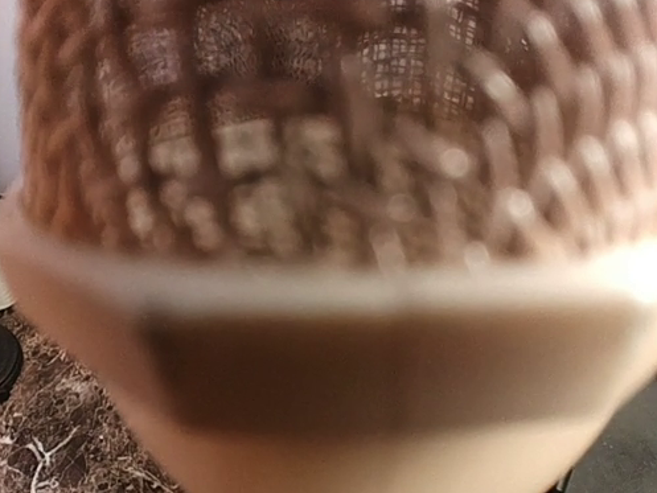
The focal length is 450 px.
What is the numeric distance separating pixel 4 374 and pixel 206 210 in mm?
474

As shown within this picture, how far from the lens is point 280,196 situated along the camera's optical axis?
1.72 inches

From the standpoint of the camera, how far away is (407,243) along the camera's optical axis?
0.044 m

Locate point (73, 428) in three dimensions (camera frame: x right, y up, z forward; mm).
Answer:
(-247, -170, 363)

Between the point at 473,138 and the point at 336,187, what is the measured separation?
0.014 meters

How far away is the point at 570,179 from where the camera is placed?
0.140ft

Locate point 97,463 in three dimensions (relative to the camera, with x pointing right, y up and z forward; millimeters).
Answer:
(-213, -192, 343)

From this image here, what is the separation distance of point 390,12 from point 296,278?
0.027 m

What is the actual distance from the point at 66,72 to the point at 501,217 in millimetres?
50

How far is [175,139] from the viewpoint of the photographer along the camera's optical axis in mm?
43

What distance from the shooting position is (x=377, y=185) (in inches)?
1.70

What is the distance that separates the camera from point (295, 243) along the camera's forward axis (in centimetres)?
4.4

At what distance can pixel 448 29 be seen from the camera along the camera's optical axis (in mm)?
40

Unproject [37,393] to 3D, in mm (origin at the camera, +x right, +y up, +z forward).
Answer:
(-299, -144, 381)

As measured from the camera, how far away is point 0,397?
1.167 ft

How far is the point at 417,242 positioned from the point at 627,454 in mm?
610

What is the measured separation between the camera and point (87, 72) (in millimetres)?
42
